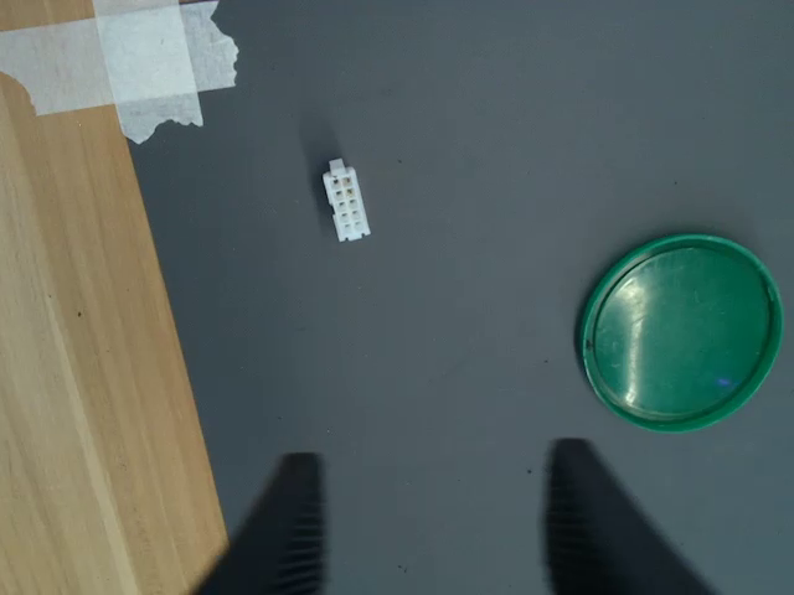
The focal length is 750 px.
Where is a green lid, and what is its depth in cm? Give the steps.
Location: (682, 327)
Edge pixels: (682, 236), (682, 430)
Size in pixels = 430 − 236 = 194 px
Actual size ≈ 8.7 cm
Depth = focal length × actual size ÷ size in pixels = 750 × 8.7 ÷ 194 = 33.6 cm
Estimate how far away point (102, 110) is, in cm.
27.9
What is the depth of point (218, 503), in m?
0.327
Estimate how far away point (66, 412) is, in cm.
30.8
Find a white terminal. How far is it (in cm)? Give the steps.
Location: (343, 191)
Edge pixels: (335, 160), (355, 240)
Size in pixels = √((355 − 335)² + (240 − 160)²) = 82 px
Actual size ≈ 3.1 cm
Depth = focal length × actual size ÷ size in pixels = 750 × 3.1 ÷ 82 = 28.4 cm
